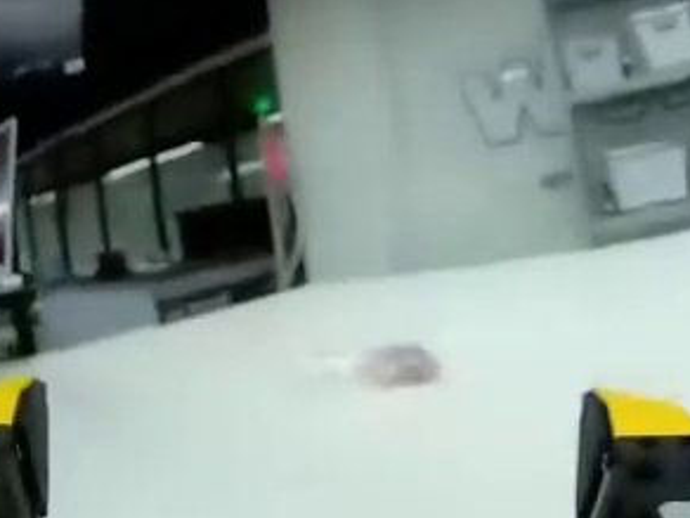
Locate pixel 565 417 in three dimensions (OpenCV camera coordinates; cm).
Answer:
(15.6, 11.8, 32.1)

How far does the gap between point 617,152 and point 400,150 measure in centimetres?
127.4

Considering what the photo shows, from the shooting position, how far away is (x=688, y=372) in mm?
318

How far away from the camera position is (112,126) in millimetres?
4501

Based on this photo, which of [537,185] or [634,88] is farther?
[537,185]

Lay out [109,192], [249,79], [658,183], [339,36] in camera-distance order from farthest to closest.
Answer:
[109,192], [249,79], [339,36], [658,183]

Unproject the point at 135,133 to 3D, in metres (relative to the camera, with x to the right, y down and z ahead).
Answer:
(-1.995, -1.150, 4.373)

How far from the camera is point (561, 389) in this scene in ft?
1.222

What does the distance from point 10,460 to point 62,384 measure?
1.860ft

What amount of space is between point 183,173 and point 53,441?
4.077 meters

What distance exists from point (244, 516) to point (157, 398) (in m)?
0.269

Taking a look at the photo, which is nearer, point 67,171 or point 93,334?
point 93,334

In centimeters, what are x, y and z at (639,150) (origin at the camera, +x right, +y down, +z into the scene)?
(139.8, -44.1, 203.2)

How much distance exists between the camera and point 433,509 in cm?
24.9

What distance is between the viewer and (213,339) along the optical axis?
2.523 feet

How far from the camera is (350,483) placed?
295 millimetres

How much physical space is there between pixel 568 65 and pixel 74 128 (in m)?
4.796

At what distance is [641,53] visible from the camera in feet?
5.749

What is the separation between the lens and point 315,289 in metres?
1.212

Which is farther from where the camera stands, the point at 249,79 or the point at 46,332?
the point at 249,79

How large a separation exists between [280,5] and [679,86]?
255.2 centimetres

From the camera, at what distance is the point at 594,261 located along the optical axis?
88.0 centimetres

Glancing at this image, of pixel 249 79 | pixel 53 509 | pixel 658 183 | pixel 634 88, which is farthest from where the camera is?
pixel 249 79
